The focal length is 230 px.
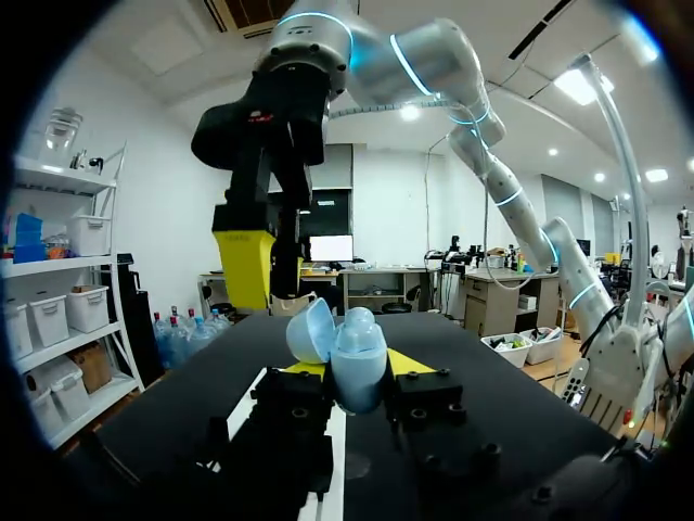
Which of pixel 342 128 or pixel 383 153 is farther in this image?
pixel 383 153

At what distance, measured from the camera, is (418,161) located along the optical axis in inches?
116.97

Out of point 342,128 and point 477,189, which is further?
point 477,189

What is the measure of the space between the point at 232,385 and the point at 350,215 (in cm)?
289.3

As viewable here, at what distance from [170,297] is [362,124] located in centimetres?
284.0

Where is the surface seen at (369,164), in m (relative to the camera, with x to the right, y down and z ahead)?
(0.162, -1.402, 2.975)

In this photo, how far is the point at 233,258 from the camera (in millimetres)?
91

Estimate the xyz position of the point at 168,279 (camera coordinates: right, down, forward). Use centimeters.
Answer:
(-189.0, 14.5, 170.5)

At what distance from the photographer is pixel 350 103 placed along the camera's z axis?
1.89m

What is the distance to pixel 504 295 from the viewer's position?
5.200 ft

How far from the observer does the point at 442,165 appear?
295.6 cm

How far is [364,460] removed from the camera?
18.2 cm

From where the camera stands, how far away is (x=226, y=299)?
8.968 ft

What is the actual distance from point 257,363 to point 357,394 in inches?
16.20

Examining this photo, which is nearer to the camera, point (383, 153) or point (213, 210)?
point (213, 210)

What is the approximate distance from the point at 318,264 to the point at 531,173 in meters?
3.88

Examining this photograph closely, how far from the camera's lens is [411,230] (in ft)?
9.79

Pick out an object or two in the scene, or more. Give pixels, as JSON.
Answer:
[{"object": "case", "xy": [348, 353]}]
